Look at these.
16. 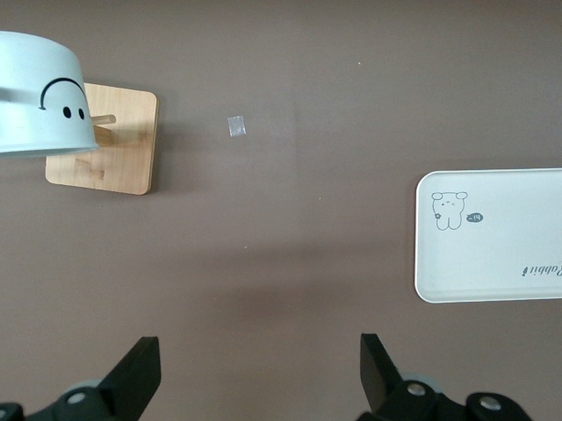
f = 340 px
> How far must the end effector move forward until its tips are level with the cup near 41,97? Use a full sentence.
The forward distance from the fingertips along the approach axis to the cup near 41,97 is 10.9 centimeters.
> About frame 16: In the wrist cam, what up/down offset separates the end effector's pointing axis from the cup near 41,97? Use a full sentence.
From the hand camera's perspective, the cup near 41,97 is offset from the gripper centerline by 14.4 centimeters up.
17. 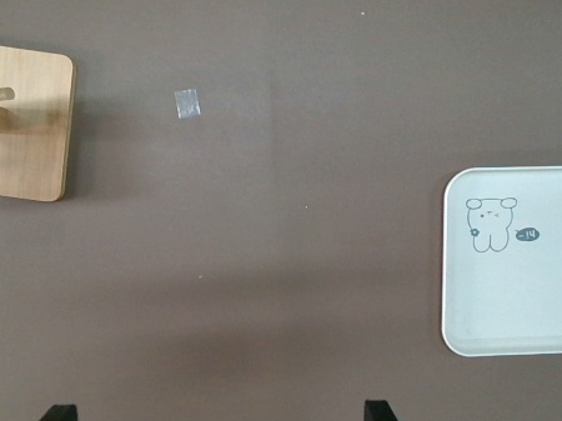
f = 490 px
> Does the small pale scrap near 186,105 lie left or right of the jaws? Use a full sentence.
Relative to my fingers, the small pale scrap near 186,105 is on my left.
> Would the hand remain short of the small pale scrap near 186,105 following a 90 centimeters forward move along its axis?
nope
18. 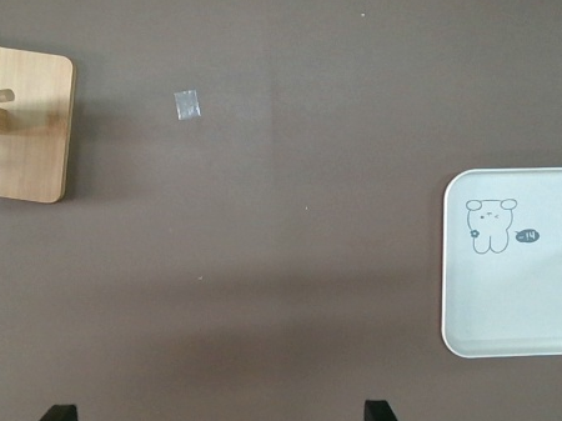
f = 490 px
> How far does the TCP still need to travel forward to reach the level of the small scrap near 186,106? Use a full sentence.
The axial distance from the jaws to the small scrap near 186,106 is 38.5 centimeters.
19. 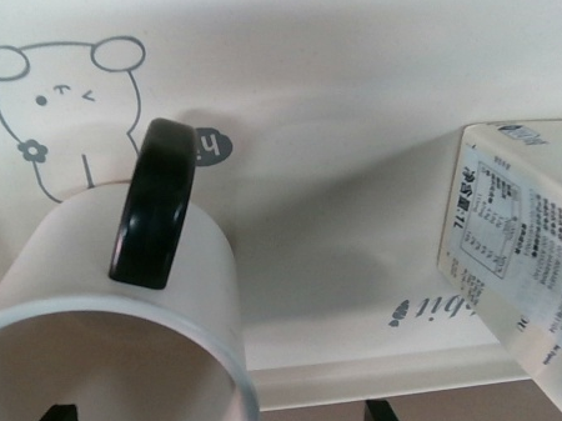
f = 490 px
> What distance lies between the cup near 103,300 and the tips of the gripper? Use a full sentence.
The cup near 103,300 is located 6.8 centimeters from the end effector's fingertips.
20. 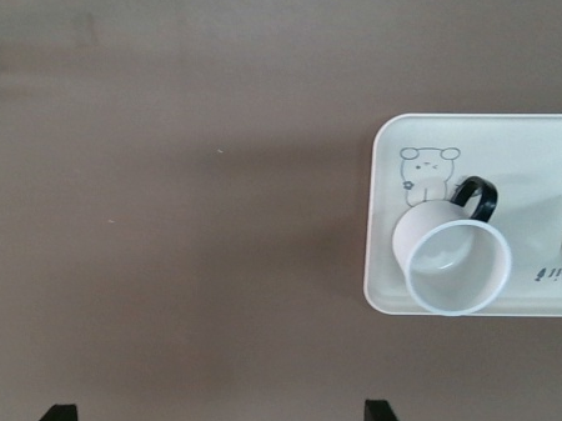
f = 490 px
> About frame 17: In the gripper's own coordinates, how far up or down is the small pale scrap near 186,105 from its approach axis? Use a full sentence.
Measured in the wrist cam image, the small pale scrap near 186,105's vertical distance from the end effector's aim line is 16.7 centimeters up.
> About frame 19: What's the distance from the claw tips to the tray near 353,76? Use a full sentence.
The distance separating the tray near 353,76 from the fingertips is 13.0 centimeters.
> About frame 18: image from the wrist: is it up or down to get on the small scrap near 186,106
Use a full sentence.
To point straight at the small scrap near 186,106, the robot's hand shifts in its camera picture up.
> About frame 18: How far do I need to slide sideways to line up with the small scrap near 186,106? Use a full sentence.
I need to move sideways to line up with the small scrap near 186,106, and the move is 6.6 centimeters to the left.
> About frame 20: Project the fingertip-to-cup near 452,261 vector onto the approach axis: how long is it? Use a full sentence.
Depth-wise, along the approach, the cup near 452,261 lies in front of the fingers by 36.2 centimeters.
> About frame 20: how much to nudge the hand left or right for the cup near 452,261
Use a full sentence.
For the fingers to line up with the cup near 452,261, the hand should shift 22.5 centimeters to the right.
